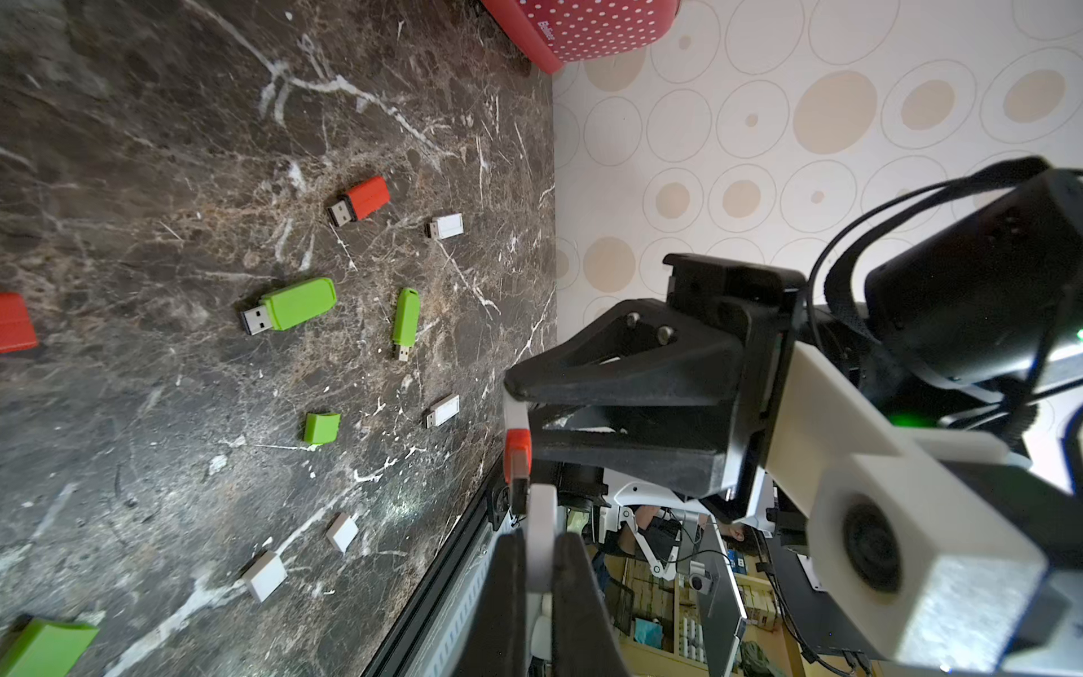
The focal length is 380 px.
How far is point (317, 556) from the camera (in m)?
0.250
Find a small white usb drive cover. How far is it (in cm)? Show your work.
Pixel: (542, 516)
Opposite edges: (541, 484), (541, 593)
Apparent size = 593 − 484 = 109 px
Physical size ≈ 2.5 cm
Depth = focal length × physical size ÷ apparent size = 380 × 2.5 ÷ 109 = 8.7 cm
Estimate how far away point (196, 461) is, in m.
0.178
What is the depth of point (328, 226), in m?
0.237
